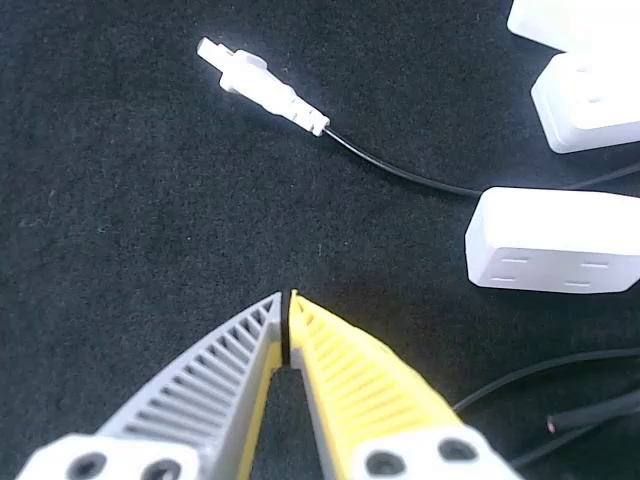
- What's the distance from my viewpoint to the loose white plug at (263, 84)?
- roughly 0.156 m
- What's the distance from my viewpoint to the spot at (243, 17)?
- roughly 0.183 m
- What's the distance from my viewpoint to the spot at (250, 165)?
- roughly 0.165 m
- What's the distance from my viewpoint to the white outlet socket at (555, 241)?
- roughly 0.125 m
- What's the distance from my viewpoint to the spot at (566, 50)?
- roughly 0.168 m
